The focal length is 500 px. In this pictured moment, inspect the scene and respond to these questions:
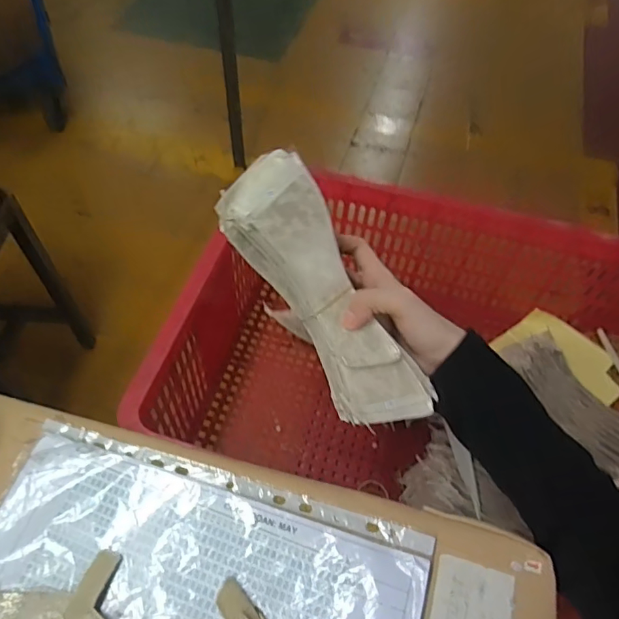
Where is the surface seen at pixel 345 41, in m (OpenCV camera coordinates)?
(0.147, -1.100, 2.154)

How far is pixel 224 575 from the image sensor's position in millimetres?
326

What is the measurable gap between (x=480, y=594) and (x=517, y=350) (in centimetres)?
38.7

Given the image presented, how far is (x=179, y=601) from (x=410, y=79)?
81.94 inches

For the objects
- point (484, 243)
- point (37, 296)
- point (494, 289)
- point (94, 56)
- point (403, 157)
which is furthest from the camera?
point (94, 56)

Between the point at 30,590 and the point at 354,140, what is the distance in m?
1.725

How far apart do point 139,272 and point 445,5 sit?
1.862 meters

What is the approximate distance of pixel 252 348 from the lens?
2.316ft

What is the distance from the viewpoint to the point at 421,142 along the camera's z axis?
73.13 inches

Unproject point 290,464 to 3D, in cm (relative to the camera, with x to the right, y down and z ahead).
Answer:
(-2.3, 19.3, 60.9)

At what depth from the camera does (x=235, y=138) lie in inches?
61.69

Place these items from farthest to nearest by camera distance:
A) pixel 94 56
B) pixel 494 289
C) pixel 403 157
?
pixel 94 56 > pixel 403 157 > pixel 494 289

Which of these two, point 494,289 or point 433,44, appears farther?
point 433,44

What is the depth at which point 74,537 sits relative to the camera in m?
0.334

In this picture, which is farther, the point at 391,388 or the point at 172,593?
the point at 391,388

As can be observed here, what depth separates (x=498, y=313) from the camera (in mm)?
761

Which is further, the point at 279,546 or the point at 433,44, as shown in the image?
the point at 433,44

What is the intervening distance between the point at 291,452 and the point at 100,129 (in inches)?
64.13

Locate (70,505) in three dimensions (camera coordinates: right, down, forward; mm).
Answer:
(-171, 140, 345)

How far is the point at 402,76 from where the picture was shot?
2036 mm

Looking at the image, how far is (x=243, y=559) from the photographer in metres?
0.332

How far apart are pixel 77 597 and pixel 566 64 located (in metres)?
2.237

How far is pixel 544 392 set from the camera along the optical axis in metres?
0.636
